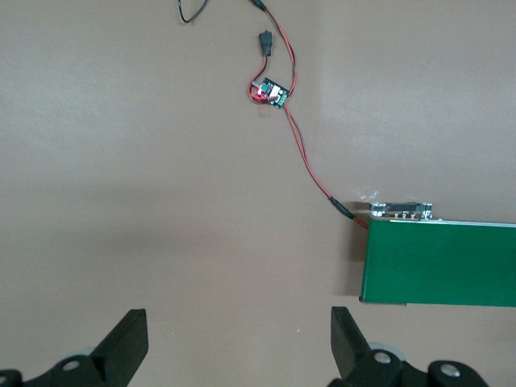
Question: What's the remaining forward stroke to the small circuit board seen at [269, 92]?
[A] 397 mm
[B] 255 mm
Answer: [A]

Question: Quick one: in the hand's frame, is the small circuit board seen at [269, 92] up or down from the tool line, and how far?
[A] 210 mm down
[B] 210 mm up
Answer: [B]

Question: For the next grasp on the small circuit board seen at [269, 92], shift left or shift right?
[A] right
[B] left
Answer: [A]

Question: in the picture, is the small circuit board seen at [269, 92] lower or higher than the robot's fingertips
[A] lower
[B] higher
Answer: [B]

